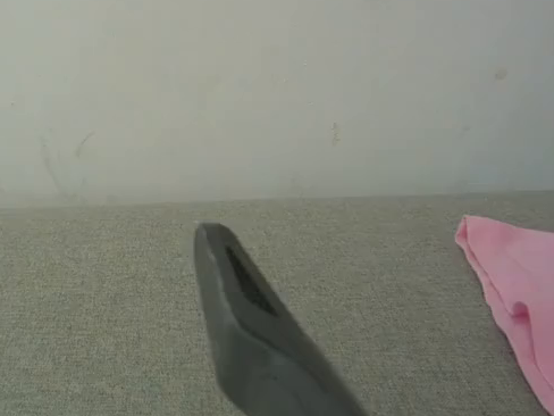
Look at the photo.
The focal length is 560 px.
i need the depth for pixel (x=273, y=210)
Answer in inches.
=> roughly 15.4 in
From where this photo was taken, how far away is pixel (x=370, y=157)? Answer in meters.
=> roughly 0.548 m
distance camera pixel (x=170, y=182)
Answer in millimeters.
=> roughly 536 mm
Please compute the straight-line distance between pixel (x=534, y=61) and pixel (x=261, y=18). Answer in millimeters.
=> roughly 222 mm
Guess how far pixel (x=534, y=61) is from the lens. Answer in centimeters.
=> roughly 51.6 cm
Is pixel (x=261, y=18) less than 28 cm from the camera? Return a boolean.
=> false
